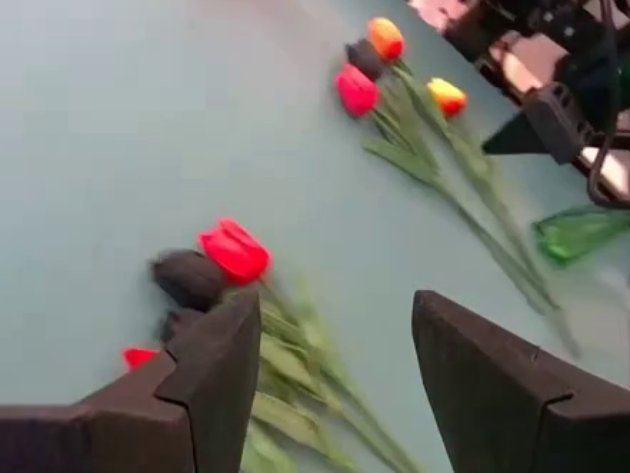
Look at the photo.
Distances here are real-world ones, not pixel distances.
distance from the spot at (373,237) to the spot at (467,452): 0.315 m
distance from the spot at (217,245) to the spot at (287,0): 0.292 m
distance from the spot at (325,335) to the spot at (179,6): 0.291 m
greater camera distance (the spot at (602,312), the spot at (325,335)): The spot at (602,312)
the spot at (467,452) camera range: 0.081 m
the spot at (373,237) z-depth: 0.393 m
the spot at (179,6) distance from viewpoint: 0.378 m
